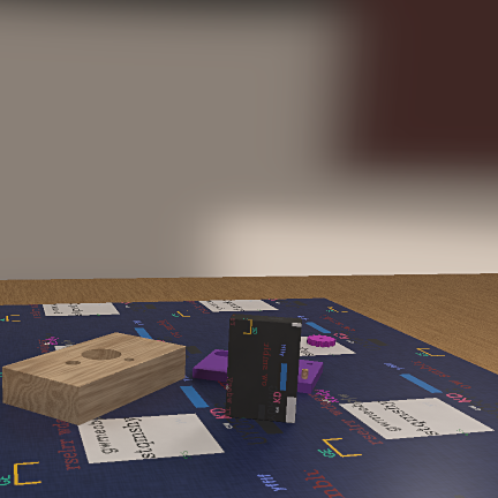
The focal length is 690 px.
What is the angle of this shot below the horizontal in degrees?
roughly 7 deg
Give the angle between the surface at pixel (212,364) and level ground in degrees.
roughly 1 deg
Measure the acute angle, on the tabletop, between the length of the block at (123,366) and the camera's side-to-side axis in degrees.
roughly 62 deg
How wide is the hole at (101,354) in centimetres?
roughly 5.0 centimetres
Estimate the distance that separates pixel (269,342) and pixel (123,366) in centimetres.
roughly 17.7 centimetres
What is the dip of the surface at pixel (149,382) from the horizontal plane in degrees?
roughly 90 deg
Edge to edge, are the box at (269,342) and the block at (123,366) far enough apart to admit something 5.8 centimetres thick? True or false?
true
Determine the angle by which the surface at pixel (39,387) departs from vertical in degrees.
roughly 0 deg
